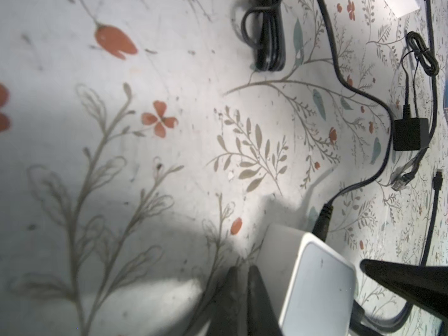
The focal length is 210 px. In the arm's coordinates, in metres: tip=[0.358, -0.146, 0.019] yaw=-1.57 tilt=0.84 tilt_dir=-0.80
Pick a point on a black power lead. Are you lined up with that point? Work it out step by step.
Black power lead: pixel (270, 48)
Where the gripper would land if lowered straight down: (232, 275)
Gap right in the image ~ 0.012 m
Gap up in the image ~ 0.101 m
Image right, in the arm's axes = (cos(yaw), sin(yaw)) = (cos(-1.57), sin(-1.57)) = (0.001, -1.000)
Image up, in the arm's axes = (-sin(yaw), cos(yaw)) = (1.000, 0.001)
Move = gap right * image right + gap up * image up = 0.012 * (0.001, -1.000) + 0.101 * (1.000, 0.001) = (0.101, -0.012) m
Target = tip + move = (0.358, -0.146) + (0.101, -0.012) = (0.459, -0.158) m
Distance to move = sqrt(0.101**2 + (-0.012)**2) = 0.102 m
Lined up (within 0.02 m)? 0.102 >= 0.02, so no
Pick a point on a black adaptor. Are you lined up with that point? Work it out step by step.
Black adaptor: pixel (411, 129)
Where the gripper would land if lowered straight down: (232, 275)
Gap right in the image ~ 0.238 m
Gap up in the image ~ 0.092 m
Image right, in the arm's axes = (cos(yaw), sin(yaw)) = (cos(-1.57), sin(-1.57)) = (0.001, -1.000)
Image up, in the arm's axes = (-sin(yaw), cos(yaw)) = (1.000, 0.001)
Move = gap right * image right + gap up * image up = 0.238 * (0.001, -1.000) + 0.092 * (1.000, 0.001) = (0.092, -0.238) m
Target = tip + move = (0.358, -0.146) + (0.092, -0.238) = (0.450, -0.384) m
Distance to move = sqrt(0.092**2 + (-0.238)**2) = 0.255 m
Lined up (within 0.02 m)? 0.255 >= 0.02, so no
